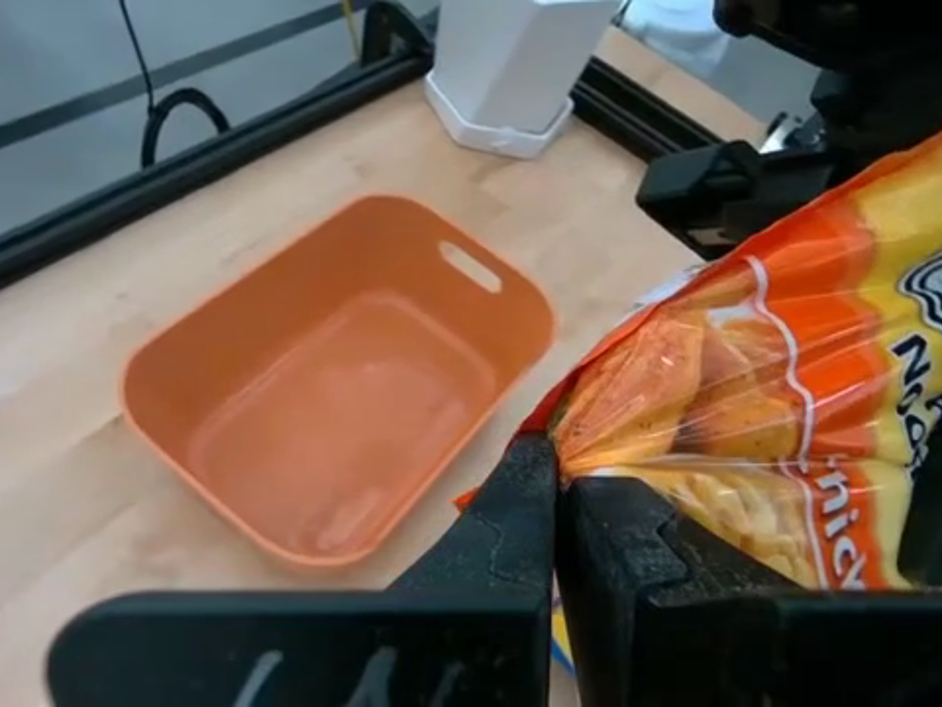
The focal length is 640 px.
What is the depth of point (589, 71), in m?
0.621
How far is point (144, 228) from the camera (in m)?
0.419
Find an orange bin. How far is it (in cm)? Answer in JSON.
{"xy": [313, 393], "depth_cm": 38.1}
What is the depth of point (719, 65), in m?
1.358
